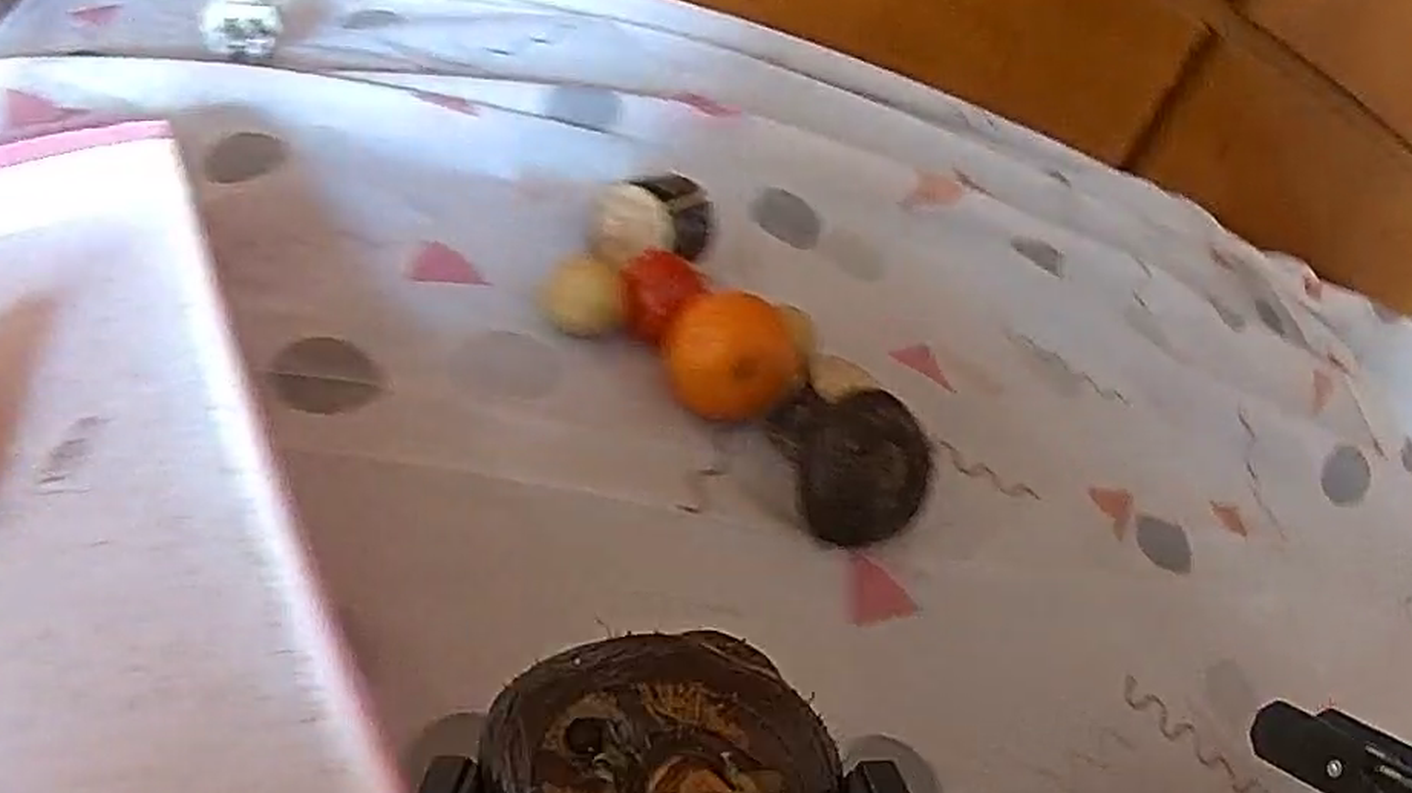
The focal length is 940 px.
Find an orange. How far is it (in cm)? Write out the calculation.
Position in the image: (731, 348)
Opposite edges: (709, 293), (751, 418)
Span in the image = √((751 - 709)² + (418 - 293)²) = 132 px
Real span ≈ 3.9 cm
Depth = focal length × real span / span in the image = 940 × 3.9 / 132 = 27.8 cm
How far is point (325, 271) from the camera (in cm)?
27.0
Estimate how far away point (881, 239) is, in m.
0.392
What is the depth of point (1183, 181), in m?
0.535
